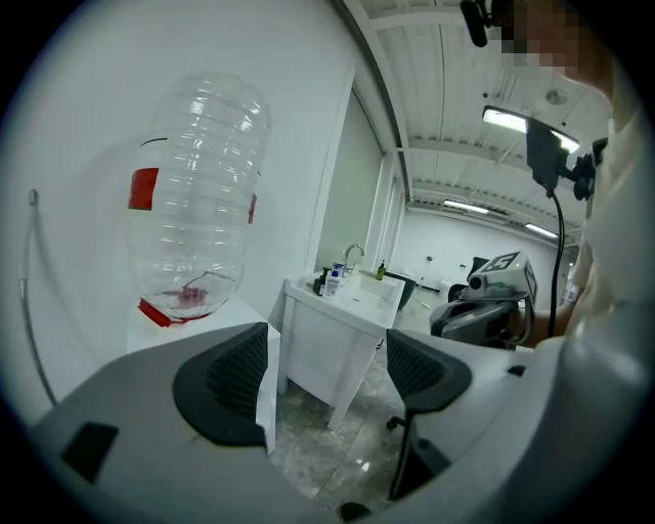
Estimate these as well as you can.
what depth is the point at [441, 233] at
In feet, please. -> 14.1 ft.
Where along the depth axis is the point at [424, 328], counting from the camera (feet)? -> 6.9 ft.
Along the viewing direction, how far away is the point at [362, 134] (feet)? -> 4.6 ft.
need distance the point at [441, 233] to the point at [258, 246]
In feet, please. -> 17.9 ft.
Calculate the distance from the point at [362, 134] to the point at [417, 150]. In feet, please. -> 4.2 ft.
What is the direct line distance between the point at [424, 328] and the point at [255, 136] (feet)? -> 9.4 ft.
